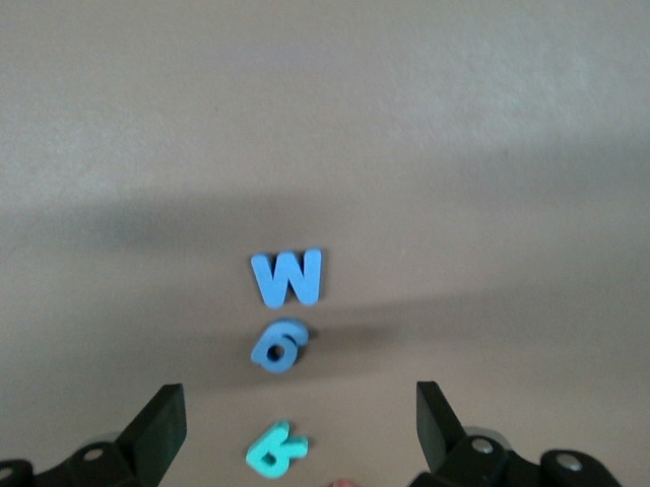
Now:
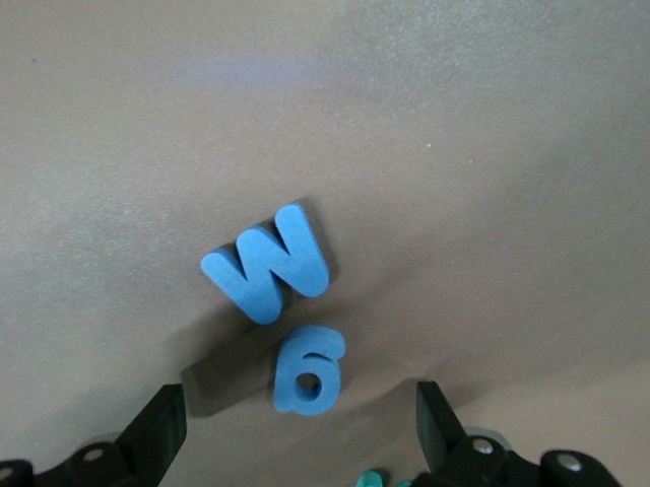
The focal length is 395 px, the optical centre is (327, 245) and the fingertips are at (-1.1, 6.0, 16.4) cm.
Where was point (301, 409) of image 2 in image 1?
[265, 364]
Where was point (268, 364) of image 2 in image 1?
[259, 331]
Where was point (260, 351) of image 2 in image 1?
[258, 321]
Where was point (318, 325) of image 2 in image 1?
[299, 321]
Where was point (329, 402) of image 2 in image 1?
[284, 367]
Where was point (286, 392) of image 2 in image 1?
[261, 351]
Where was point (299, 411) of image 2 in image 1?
[263, 365]
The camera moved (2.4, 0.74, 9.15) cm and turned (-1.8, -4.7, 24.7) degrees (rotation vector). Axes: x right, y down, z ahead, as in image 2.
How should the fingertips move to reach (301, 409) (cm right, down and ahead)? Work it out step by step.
Same point in image 1: (265, 364)
Lens distortion: small
Without the rotation = (265, 364) rotated by (1.8, 4.7, -24.7) degrees = (349, 358)
Shift in y = 358 − 409 = -51 px
Pixels from centre = 358 − 245 = 113 px
Depth = (focal length × move down − pixels from centre × move ahead) ÷ shift = (395 × 0.74 − 113 × 9.15) ÷ (-51) = (292.3 − 1033.95) ÷ (-51) = -741.65 ÷ (-51) = 14.5 cm
Right of the camera = (x − centre x) × depth ÷ focal length = (301 − 327) × 14.5 ÷ 395 = -1.0 cm
Down from the camera = (y − centre y) × depth ÷ focal length = (409 − 245) × 14.5 ÷ 395 = 6.0 cm
Offset = (right, down, depth) − fingertips = (-1.0, 6.0, 14.5) − (-1.1, 6.0, 16.4) = (0.1, 0.0, -1.9) cm
Between the fingers? yes
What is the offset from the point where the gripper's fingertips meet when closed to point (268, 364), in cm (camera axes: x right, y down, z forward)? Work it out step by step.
Same point in image 1: (259, 331)
Lens distortion: small
Without the rotation = (259, 331) rotated by (1.8, 4.7, -24.7) degrees = (330, 331)
Shift in x = 330 − 268 = 62 px
Pixels from centre = 330 − 327 = 3 px
Depth = (focal length × move right − pixels from centre × move ahead) ÷ shift = (395 × 2.4 − 3 × 9.15) ÷ 62 = (948 − 27.45) ÷ 62 = 920.55 ÷ 62 = 14.8 cm
Right of the camera = (x − centre x) × depth ÷ focal length = (268 − 327) × 14.8 ÷ 395 = -2.2 cm
Down from the camera = (y − centre y) × depth ÷ focal length = (364 − 245) × 14.8 ÷ 395 = 4.5 cm
Offset = (right, down, depth) − fingertips = (-2.2, 4.5, 14.8) − (-1.1, 6.0, 16.4) = (-1.1, -1.5, -1.6) cm
Between the fingers? maybe
